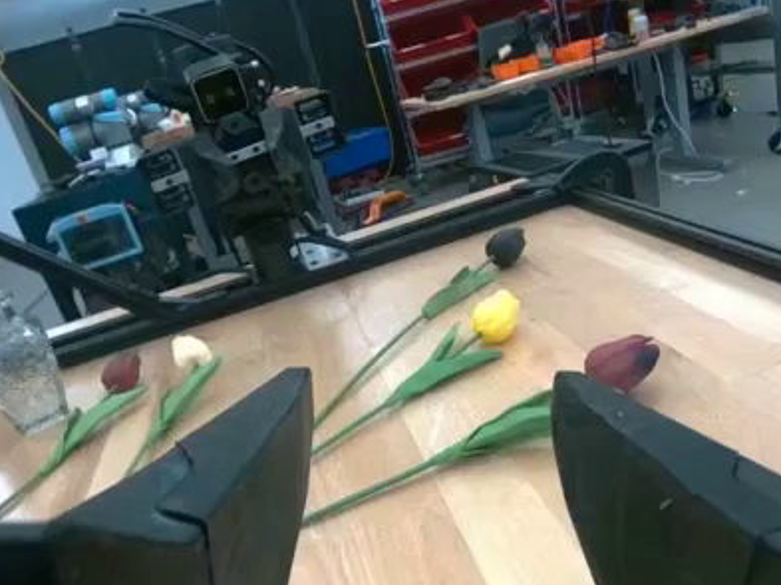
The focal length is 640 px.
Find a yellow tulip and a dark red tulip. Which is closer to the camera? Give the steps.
Yellow tulip: pixel (495, 315), depth ≈ 50.5 cm
Dark red tulip: pixel (623, 359), depth ≈ 39.2 cm
Compare the depths: 39.2 < 50.5
Closer to the camera: dark red tulip
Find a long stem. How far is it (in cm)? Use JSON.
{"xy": [428, 464], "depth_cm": 39.2}
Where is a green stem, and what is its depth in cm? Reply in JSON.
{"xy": [420, 319], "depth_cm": 59.1}
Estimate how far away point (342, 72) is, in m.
4.53
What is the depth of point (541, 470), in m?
0.36
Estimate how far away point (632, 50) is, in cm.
307.4
